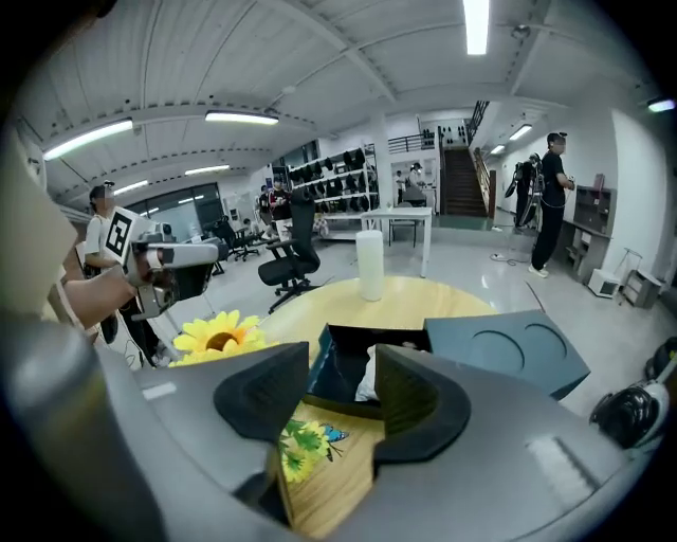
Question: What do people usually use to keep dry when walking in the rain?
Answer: An umbrella or raincoat

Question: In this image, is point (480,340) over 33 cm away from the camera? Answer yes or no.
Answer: no

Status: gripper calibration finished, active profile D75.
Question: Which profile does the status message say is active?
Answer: The active profile is D75.

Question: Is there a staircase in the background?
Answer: Yes, there is a staircase at the back of the room.

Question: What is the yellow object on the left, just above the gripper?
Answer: A sunflower

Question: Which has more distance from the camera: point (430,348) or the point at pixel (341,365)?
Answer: the point at pixel (341,365)

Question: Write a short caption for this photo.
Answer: A gripper reaches over a round wooden table with a dark box and a sunflower in a large white workspace.

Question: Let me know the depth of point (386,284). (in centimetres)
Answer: ~48.3 cm

